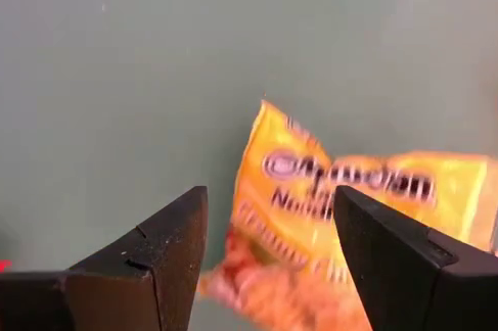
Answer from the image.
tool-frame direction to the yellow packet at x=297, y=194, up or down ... down
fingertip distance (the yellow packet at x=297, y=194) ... 6.6 cm
